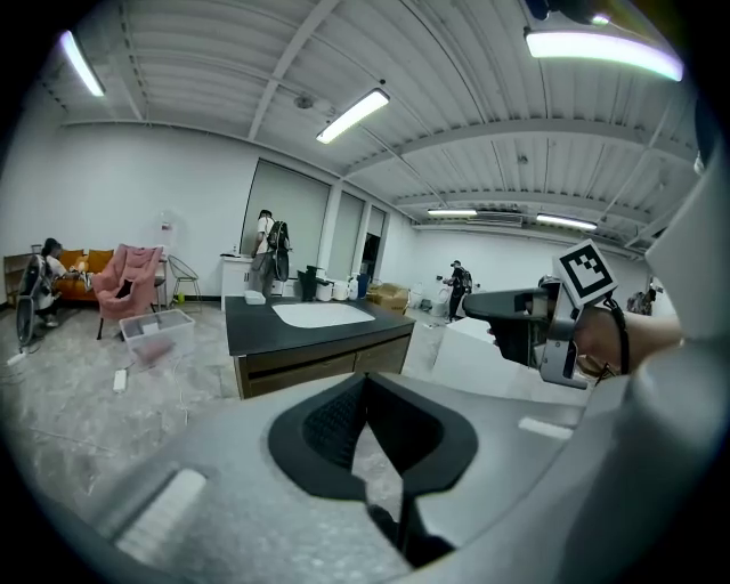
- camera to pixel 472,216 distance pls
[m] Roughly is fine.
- approximately 3.8 metres
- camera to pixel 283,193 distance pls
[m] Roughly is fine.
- approximately 2.8 metres
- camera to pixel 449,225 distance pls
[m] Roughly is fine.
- approximately 4.4 metres
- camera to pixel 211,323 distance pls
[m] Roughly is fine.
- approximately 1.7 metres
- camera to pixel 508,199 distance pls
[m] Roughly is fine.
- approximately 2.5 metres
